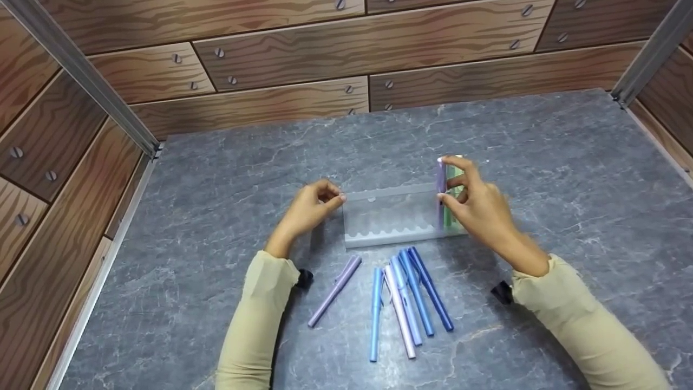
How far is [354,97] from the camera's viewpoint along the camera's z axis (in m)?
0.71

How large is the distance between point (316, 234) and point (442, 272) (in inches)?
9.18

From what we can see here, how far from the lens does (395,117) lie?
28.45 inches

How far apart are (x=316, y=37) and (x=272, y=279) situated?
0.47m

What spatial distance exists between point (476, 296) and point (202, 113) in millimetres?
722

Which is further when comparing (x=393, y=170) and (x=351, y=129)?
(x=351, y=129)

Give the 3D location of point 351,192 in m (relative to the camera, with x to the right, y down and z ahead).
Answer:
(0.034, 0.008, 0.609)

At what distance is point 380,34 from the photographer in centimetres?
59.2

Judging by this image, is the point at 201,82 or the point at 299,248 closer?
the point at 299,248

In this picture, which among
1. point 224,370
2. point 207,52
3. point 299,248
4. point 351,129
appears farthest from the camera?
point 351,129

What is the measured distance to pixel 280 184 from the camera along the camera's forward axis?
646mm

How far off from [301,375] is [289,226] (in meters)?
0.22

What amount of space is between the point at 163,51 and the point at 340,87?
14.92 inches

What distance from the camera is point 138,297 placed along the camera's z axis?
540 millimetres

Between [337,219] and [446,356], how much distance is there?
28.4 centimetres

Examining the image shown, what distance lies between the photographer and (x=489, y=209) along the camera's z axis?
0.38m

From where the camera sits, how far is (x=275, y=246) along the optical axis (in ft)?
1.48

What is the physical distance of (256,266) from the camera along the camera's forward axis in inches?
17.09

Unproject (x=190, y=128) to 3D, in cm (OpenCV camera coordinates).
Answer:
(-38.7, -16.1, 78.4)

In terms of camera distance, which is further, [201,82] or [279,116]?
[279,116]

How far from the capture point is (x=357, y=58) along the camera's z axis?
0.63 metres

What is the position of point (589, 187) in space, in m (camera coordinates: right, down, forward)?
(0.479, -0.003, 0.555)

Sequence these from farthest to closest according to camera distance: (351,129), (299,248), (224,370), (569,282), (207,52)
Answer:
(351,129)
(207,52)
(299,248)
(224,370)
(569,282)
